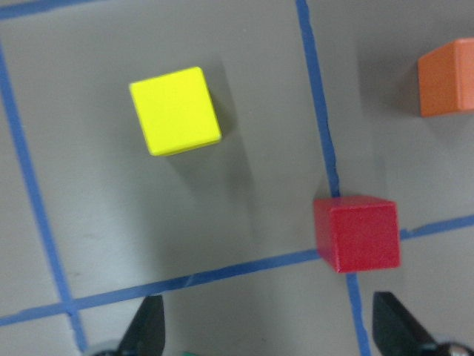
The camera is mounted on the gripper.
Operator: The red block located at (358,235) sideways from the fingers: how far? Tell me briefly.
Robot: 7.5 cm to the right or so.
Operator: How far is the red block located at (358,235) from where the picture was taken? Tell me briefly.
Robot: 25.5 cm or so.
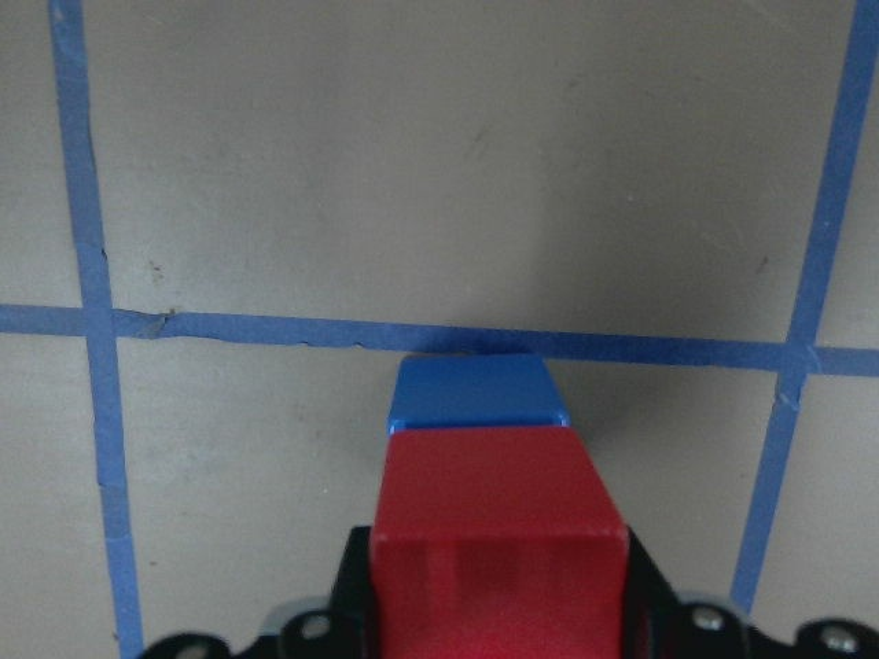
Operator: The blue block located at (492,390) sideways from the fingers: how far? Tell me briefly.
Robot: 0.3 cm to the right or so.
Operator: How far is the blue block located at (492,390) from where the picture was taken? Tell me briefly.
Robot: 18.7 cm or so.
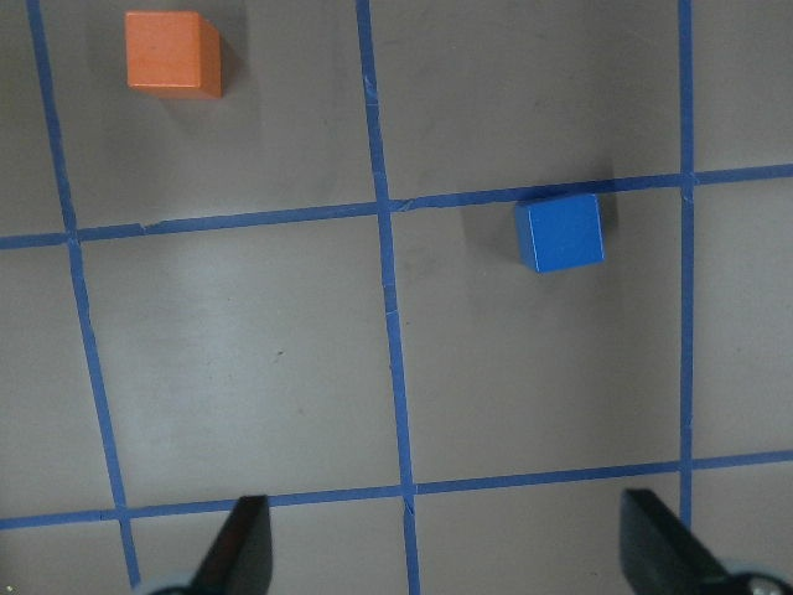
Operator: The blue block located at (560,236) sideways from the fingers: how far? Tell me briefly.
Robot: 10.1 cm to the right or so.
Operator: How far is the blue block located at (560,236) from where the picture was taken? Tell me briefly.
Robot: 40.5 cm or so.
